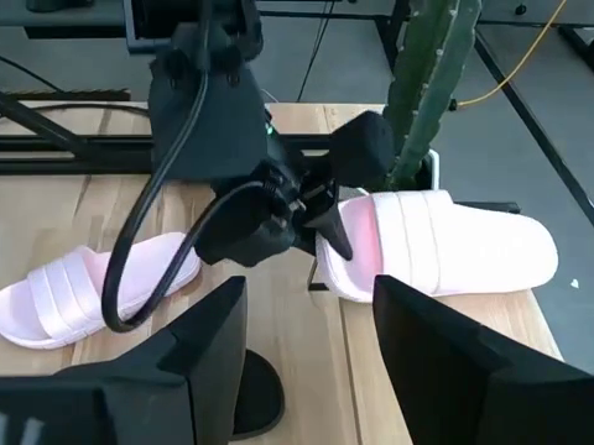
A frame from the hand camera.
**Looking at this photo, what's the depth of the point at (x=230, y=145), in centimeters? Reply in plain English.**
In camera coordinates, the point at (x=230, y=145) has a depth of 22.7 cm.

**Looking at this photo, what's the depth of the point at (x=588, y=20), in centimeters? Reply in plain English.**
In camera coordinates, the point at (x=588, y=20) has a depth of 309.9 cm.

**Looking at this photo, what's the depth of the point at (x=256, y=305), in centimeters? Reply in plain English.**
In camera coordinates, the point at (x=256, y=305) has a depth of 52.7 cm.

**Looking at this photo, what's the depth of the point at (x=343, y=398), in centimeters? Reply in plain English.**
In camera coordinates, the point at (x=343, y=398) has a depth of 46.9 cm.

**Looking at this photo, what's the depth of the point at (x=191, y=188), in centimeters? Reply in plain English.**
In camera coordinates, the point at (x=191, y=188) has a depth of 63.5 cm.

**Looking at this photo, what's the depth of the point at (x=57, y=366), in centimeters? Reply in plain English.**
In camera coordinates, the point at (x=57, y=366) has a depth of 45.1 cm.

